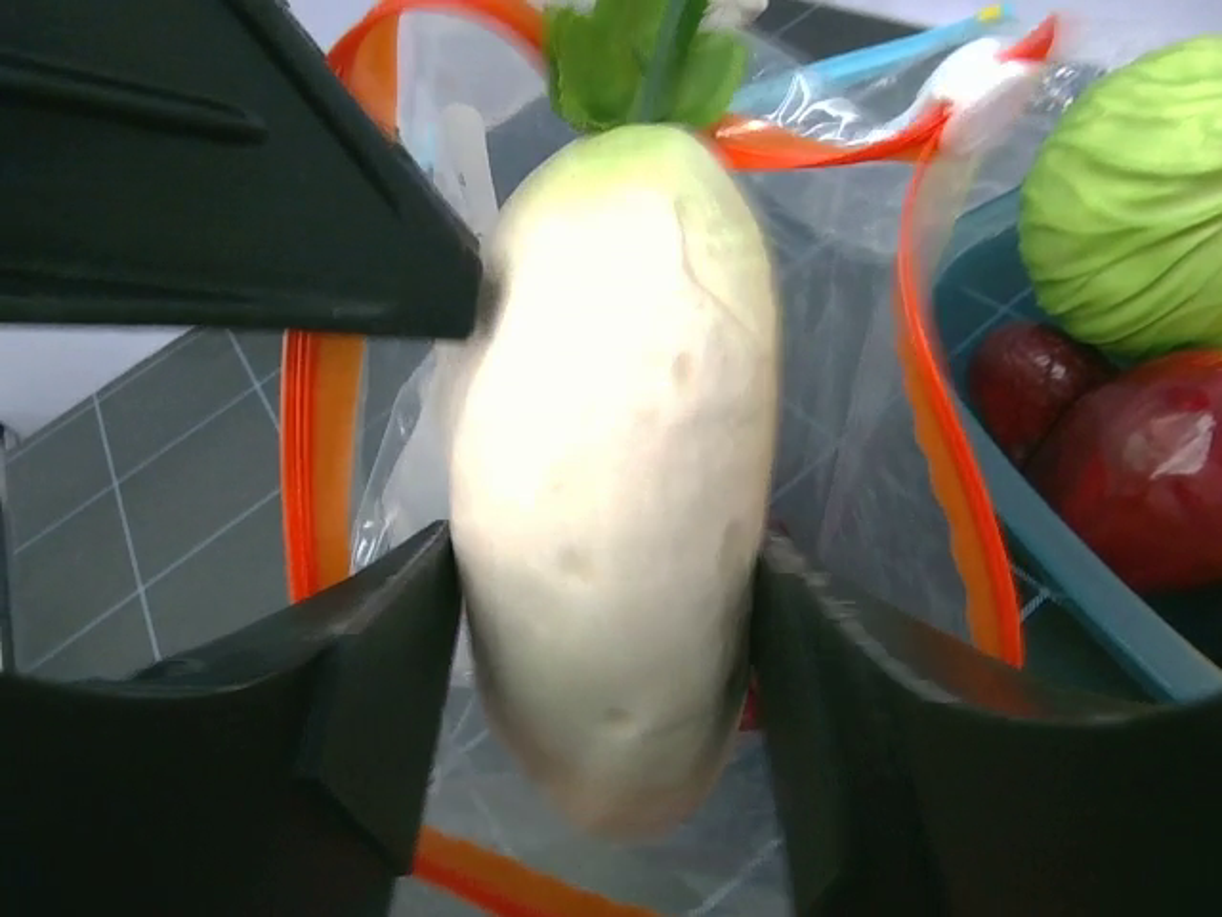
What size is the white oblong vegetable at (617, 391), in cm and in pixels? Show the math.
Physical size ~ 11.4 cm
Opposite edges: (568, 816), (649, 127)
Apparent size = sqrt((649 - 568)**2 + (816 - 127)**2) = 694 px
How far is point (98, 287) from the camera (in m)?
0.083
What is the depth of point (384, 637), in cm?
9.4
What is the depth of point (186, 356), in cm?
54.5
